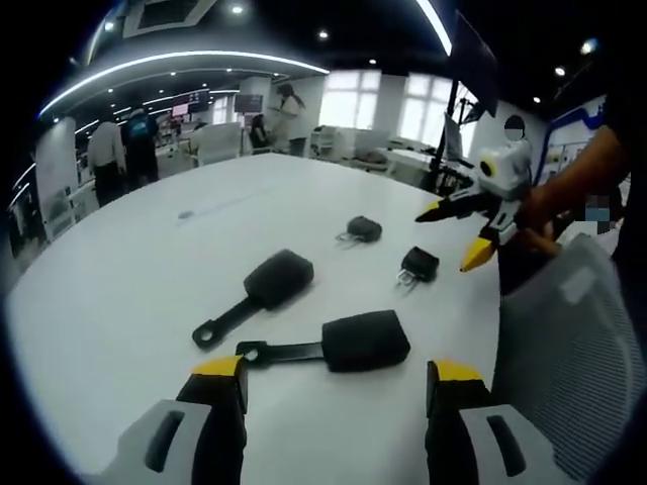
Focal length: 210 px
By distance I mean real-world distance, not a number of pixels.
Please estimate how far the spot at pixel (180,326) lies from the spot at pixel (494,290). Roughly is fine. roughly 47 cm
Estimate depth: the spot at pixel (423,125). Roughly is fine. roughly 363 cm
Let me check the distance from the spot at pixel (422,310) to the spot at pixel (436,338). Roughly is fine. roughly 4 cm
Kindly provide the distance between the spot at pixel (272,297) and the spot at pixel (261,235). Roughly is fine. roughly 16 cm
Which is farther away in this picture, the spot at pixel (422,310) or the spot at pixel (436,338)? the spot at pixel (422,310)
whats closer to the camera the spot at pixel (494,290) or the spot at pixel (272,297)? the spot at pixel (272,297)
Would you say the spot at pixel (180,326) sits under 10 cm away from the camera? no
